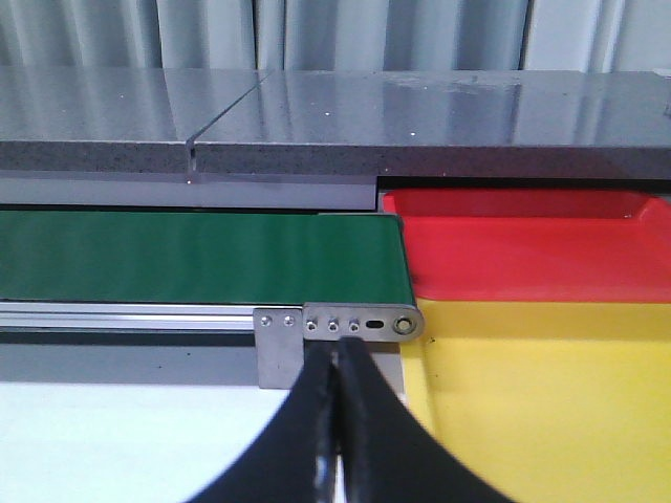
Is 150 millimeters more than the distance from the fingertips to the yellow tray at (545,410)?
Nope
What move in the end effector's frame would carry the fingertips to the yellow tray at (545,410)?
Right by 138 millimeters / down by 158 millimeters / forward by 189 millimeters
